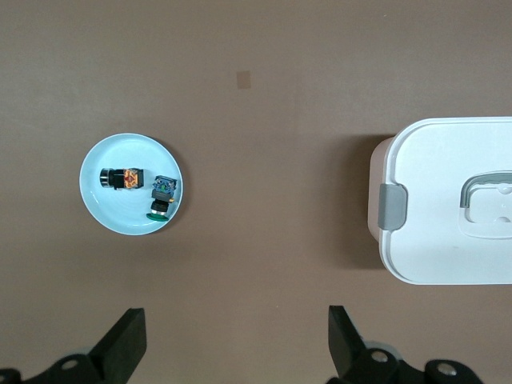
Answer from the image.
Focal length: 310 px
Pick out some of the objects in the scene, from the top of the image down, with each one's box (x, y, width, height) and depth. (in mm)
white plastic storage box: [368, 118, 144, 166]; 421 mm
light blue plate: [79, 134, 104, 101]; 580 mm

